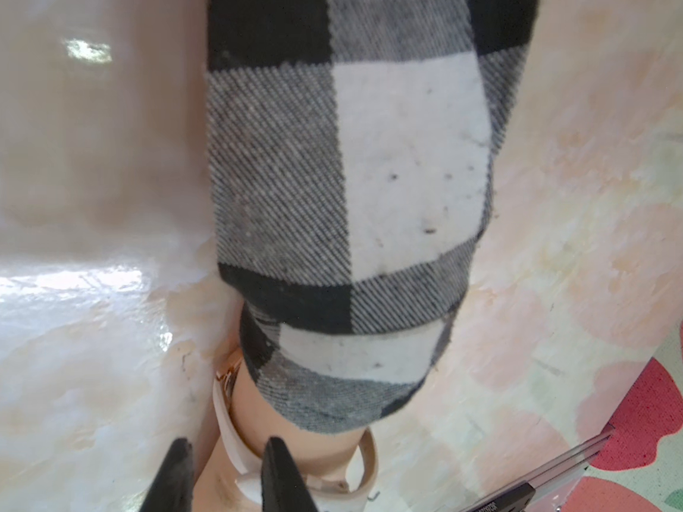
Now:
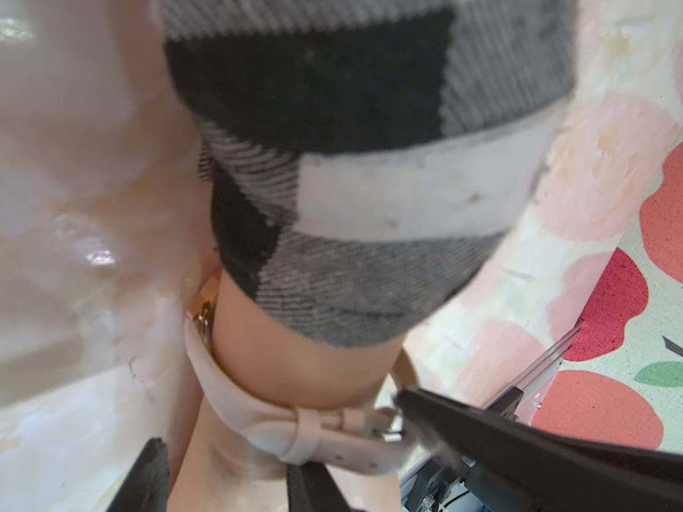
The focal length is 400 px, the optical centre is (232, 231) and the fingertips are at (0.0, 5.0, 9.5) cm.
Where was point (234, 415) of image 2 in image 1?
[236, 458]
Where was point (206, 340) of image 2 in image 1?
[226, 395]
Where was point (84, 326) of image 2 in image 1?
[148, 372]
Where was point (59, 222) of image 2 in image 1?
[145, 306]
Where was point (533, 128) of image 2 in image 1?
[413, 336]
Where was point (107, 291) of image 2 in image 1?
[167, 351]
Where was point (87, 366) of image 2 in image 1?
[146, 398]
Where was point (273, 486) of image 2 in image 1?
out of view
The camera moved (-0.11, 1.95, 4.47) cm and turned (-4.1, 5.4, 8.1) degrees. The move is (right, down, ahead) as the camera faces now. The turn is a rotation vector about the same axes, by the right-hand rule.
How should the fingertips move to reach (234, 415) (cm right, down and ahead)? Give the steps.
In image 1: (236, 458)
Lens distortion: small
Without the rotation = (236, 458) rotated by (4.1, -5.4, -8.1) degrees = (228, 422)
Disparity in y = 422 − 415 = 7 px, too small to triangulate
Depth by eye ≈ 8.7 cm
Right of the camera ≈ 0.0 cm
Down from the camera ≈ 3.7 cm
From the fingertips = (right, down, depth) − fingertips = (0.0, 3.7, 8.7) − (0.0, 5.0, 9.5) = (0.0, -1.3, -0.8) cm
Between the fingers? maybe
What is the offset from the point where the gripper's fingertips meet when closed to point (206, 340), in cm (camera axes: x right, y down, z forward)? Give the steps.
In image 1: (226, 395)
Lens distortion: small, but non-square pixels can throw off triangulation
Depth by eye ≈ 10.5 cm
Right of the camera ≈ -0.7 cm
Down from the camera ≈ 2.7 cm
From the fingertips = (right, down, depth) − fingertips = (-0.7, 2.7, 10.5) − (0.0, 5.0, 9.5) = (-0.7, -2.3, 1.0) cm
Between the fingers? no
